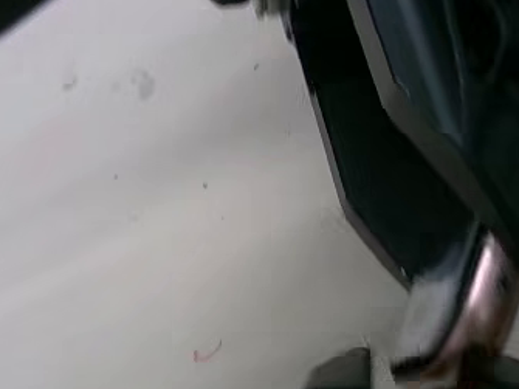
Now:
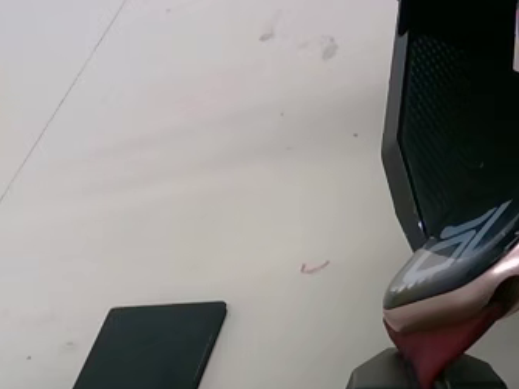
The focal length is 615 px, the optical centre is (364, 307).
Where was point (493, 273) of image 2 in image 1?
moved
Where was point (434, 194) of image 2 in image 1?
moved
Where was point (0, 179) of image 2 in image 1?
out of view
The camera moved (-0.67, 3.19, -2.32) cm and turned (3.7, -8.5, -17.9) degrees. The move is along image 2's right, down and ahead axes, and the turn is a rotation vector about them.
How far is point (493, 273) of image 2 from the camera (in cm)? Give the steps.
Match in image 1: it moved, so can't triangulate
Depth by eye ≈ 8.0 cm
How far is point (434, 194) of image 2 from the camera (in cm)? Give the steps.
Match in image 1: it moved, so can't triangulate
Depth by eye ≈ 12.4 cm
